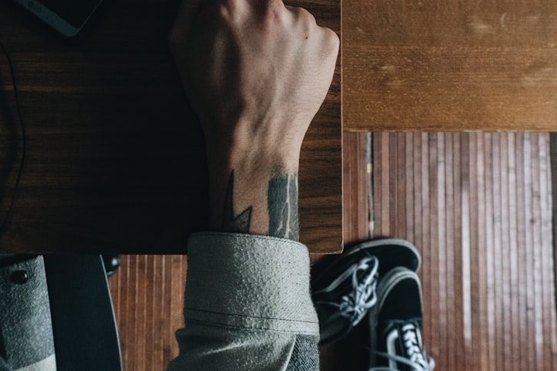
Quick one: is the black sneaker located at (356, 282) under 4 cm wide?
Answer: No.
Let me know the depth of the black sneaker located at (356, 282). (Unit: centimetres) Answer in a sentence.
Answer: The distance between the camera and the black sneaker located at (356, 282) comes out to 117.9 cm.
